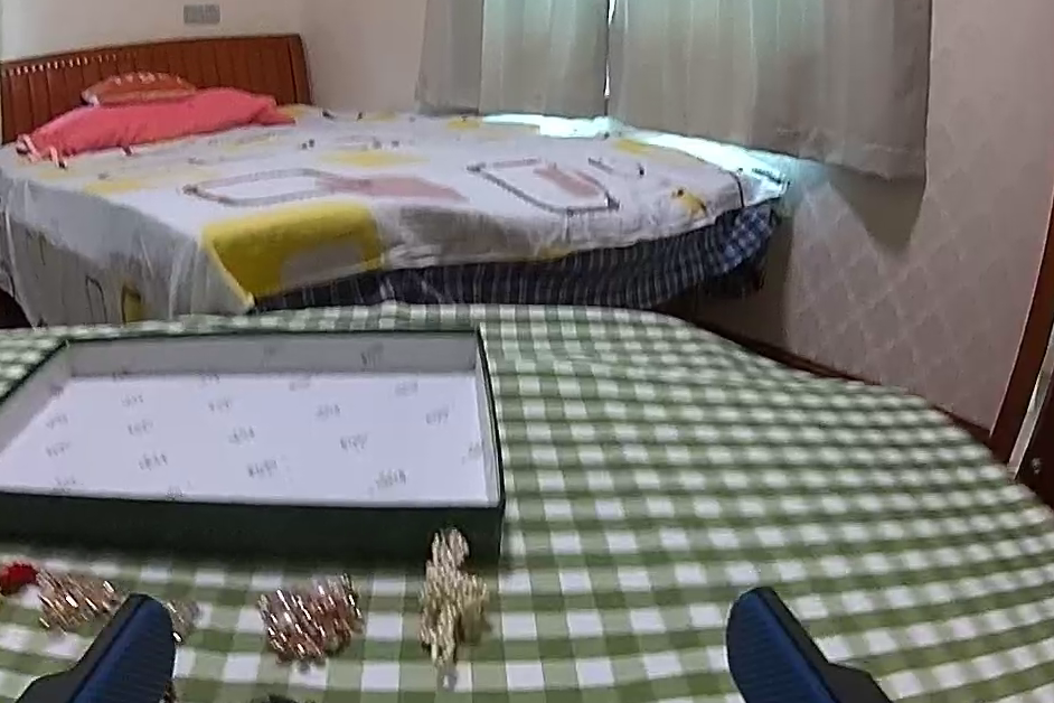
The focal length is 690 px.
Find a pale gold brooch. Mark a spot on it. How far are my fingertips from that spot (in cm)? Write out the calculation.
Where the fingertips would meet: at (451, 600), depth ≈ 12.9 cm
Pale gold brooch: at (451, 606), depth ≈ 27.6 cm
Forward = object depth − fingertip depth = 27.6 − 12.9 = 14.7 cm
Right of the fingertips ≈ 0.1 cm
Down from the fingertips ≈ 4.4 cm
Total distance = √(forward² + right² + down²) = √(14.7² + 0.1² + 4.4²) = 15.3 cm
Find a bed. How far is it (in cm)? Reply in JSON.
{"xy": [359, 202], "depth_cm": 81.2}
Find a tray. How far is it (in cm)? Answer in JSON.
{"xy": [214, 516], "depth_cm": 31.0}
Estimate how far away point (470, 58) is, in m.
2.060
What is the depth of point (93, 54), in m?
2.177
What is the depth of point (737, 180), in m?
1.452
